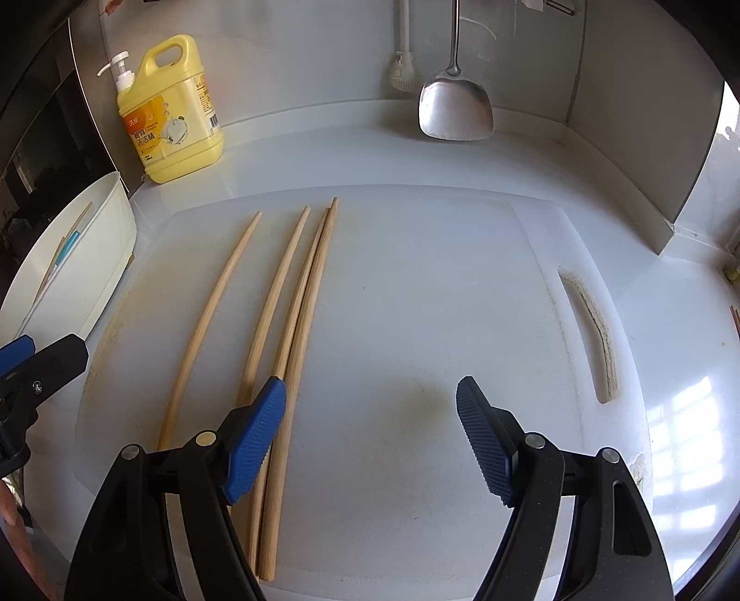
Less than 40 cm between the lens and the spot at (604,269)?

Yes.

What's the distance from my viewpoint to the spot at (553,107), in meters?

The spot at (553,107) sits about 0.291 m away.

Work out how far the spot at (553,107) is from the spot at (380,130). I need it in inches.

My estimate is 11.5 in.

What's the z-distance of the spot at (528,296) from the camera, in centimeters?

The depth is 15.3 cm.

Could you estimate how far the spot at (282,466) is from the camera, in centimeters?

I'd say 10.7 cm.

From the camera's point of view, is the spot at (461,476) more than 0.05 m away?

Yes.

